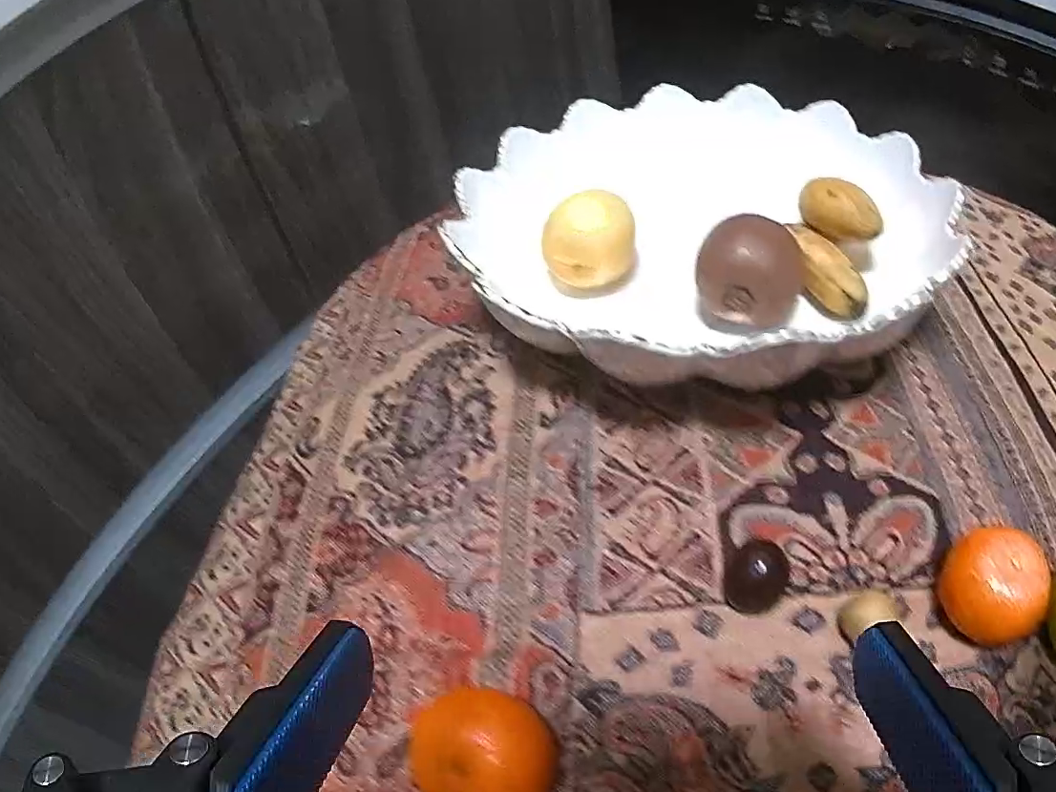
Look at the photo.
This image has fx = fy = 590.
### Suppose someone pokes the small tan fruit seen at (834, 205) so it slides left in the picture; does it go away from the centre or toward the centre of the frame?
toward the centre

### For the dark round fruit seen at (754, 579) to come early in a sideways sweep across the picture, which side should the sweep start on, left or right?
right

### Rotating the picture 90 degrees counterclockwise, which would sit farther left, the small tan fruit seen at (834, 205) or the dark round fruit seen at (754, 579)?
the small tan fruit

### Of left or right, which half of the picture contains the small tan fruit seen at (834, 205)?
right

